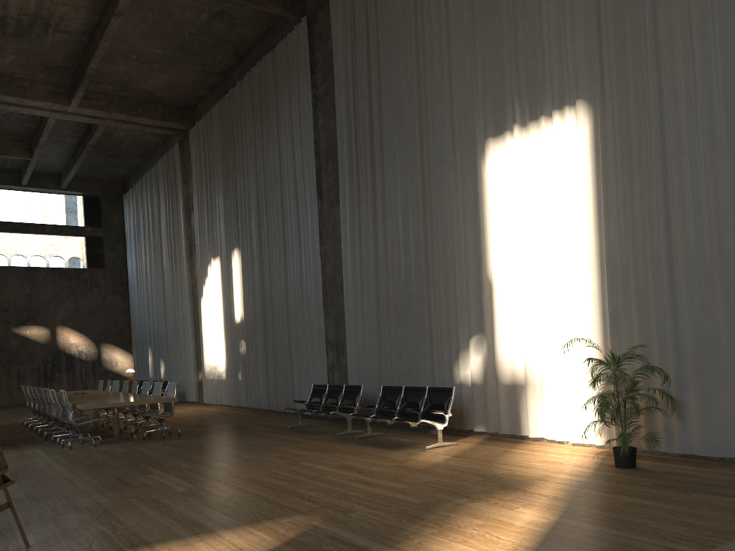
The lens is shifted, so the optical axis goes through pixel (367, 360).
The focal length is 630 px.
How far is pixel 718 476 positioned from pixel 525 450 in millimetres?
2530

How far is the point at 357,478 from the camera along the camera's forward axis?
6991 mm

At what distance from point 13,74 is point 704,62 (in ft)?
56.6

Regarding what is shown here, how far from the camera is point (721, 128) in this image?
6570 millimetres

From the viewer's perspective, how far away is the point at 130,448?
10514 mm

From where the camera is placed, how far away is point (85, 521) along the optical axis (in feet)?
18.6

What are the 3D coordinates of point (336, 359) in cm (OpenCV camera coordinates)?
(-65, -4, 1348)

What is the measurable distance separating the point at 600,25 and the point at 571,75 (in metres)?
0.63

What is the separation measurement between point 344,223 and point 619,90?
6.22 metres

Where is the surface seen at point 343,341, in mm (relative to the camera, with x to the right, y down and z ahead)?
(-504, -411, 13226)

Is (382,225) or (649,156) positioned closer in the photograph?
(649,156)

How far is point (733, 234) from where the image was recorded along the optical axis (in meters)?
6.53

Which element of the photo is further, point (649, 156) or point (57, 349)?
point (57, 349)

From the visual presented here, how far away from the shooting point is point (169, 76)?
17.5m

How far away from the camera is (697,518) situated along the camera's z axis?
189 inches

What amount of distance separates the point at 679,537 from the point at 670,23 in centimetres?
569

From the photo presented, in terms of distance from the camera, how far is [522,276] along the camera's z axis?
879 centimetres

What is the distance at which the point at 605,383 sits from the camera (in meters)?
7.20

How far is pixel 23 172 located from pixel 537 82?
74.0 feet

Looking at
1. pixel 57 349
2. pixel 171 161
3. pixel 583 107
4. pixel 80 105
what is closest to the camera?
pixel 583 107

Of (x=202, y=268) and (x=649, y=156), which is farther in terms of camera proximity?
(x=202, y=268)

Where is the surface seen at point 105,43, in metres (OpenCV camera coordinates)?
(-6.01, -7.30, 14.50)

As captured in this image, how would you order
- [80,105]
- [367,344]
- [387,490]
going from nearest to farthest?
1. [387,490]
2. [367,344]
3. [80,105]
